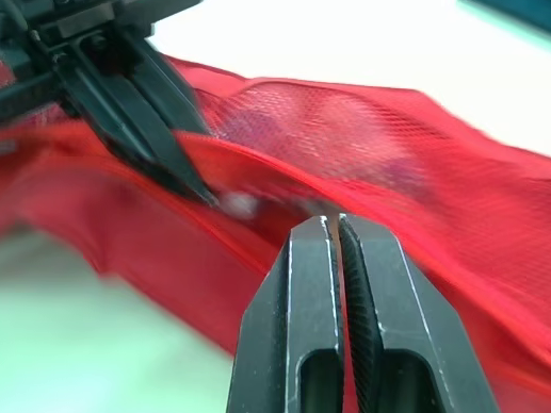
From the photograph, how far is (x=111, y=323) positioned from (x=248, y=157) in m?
0.081

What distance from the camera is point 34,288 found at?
15.8cm

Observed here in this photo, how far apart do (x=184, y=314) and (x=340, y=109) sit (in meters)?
0.103

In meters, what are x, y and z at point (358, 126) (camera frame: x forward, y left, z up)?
(0.170, -0.034, 0.033)

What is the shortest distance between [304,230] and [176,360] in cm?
8.7

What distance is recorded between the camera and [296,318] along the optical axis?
0.206ft

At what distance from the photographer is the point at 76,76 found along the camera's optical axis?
145mm

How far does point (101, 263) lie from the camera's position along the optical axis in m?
0.153

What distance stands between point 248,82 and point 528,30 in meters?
0.300

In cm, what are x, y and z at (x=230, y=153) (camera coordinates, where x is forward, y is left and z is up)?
(12.4, 1.3, 1.6)

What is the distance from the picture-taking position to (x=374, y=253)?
0.073 meters

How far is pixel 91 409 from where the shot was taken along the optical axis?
0.131 meters

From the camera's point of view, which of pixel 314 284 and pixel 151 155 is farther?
pixel 151 155

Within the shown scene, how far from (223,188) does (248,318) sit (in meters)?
0.069

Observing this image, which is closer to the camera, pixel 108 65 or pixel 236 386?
pixel 236 386

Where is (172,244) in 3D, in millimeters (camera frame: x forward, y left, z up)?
(143, 35, -13)

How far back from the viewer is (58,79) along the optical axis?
15.0 cm

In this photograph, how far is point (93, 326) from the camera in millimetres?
150

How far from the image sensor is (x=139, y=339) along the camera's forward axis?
14.7cm

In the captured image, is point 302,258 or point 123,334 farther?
point 123,334

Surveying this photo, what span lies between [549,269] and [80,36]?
190mm
